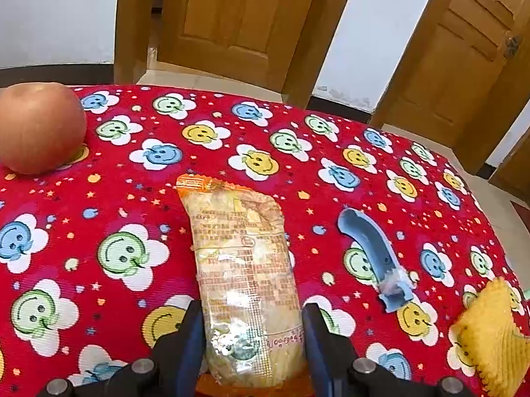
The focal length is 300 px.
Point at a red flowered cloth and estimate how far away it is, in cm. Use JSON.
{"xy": [22, 283], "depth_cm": 12.0}
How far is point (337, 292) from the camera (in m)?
0.167
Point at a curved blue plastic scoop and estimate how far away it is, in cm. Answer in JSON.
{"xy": [395, 288], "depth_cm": 15.9}
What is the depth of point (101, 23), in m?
0.970
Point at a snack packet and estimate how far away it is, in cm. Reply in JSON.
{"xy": [254, 336], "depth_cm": 10.2}
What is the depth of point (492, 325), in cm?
15.5
